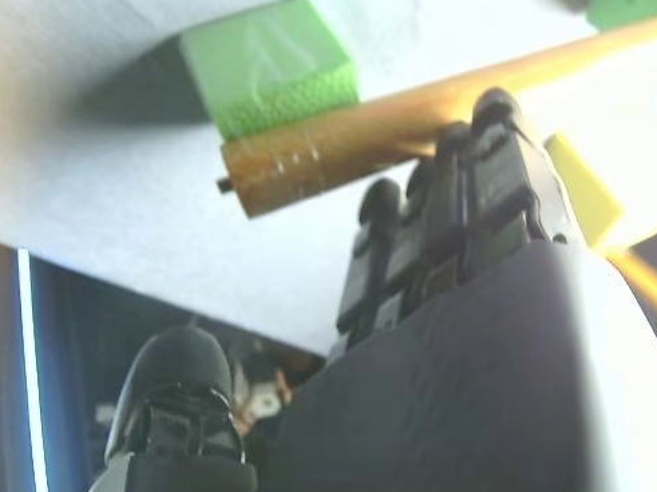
> Distance of the spot at (371, 14) from the lens? Roughly is fine. Don't use digits.
Two hundred five millimetres.
> Which is farther out, the spot at (633, 143) or the spot at (4, 225)?
The spot at (633, 143).
> Are the camera and the spot at (6, 361) separated by more than 200 millimetres?
Yes.
> distance camera the spot at (315, 149)
Roughly is fine. Don't use digits.
One hundred forty-nine millimetres.
